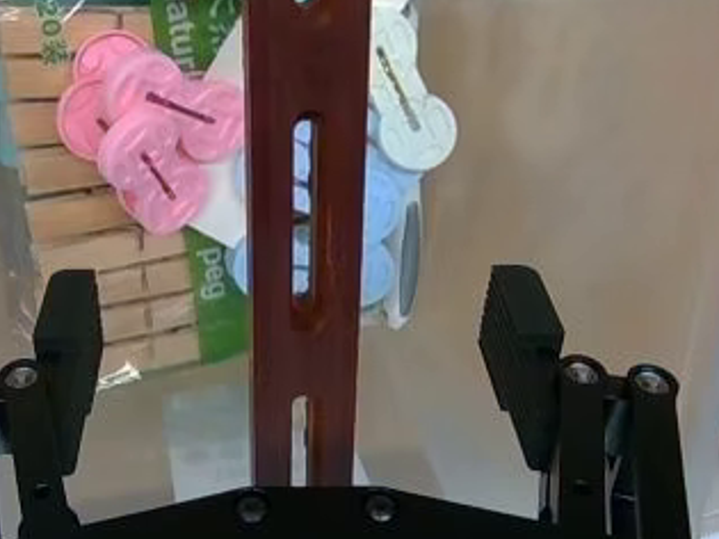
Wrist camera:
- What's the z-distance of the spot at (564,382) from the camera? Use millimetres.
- 160 mm
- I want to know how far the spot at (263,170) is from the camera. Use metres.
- 0.152 m
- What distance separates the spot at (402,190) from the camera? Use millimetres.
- 292 mm
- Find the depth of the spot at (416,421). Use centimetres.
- 32.8 cm
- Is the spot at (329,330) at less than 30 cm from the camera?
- yes
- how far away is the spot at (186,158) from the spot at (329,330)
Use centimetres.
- 11.9 cm
